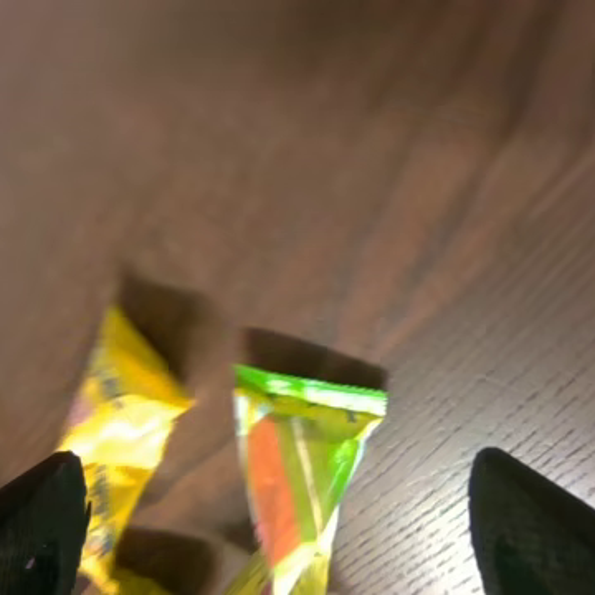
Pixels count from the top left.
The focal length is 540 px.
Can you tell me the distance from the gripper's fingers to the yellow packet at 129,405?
Roughly 12.7cm.
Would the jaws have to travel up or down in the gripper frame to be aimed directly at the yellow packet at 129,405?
Down.
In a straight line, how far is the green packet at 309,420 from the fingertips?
Roughly 10.1cm.
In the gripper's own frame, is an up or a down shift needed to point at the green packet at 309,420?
Down.
